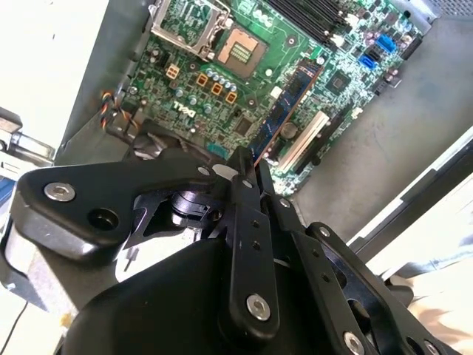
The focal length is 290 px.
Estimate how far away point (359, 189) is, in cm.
30.2
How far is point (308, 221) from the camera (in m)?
0.353
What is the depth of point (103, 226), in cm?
7.1
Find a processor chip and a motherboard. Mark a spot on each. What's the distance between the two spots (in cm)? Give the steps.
Processor chip: at (242, 52), depth ≈ 30.3 cm
Motherboard: at (270, 77), depth ≈ 31.9 cm
Gap across the image ≈ 3.7 cm
Depth gap = 31.9 - 30.3 = 1.6 cm
Total distance = √(gap across the image² + depth gap²) = √(3.7² + 1.6²) = 4.0 cm
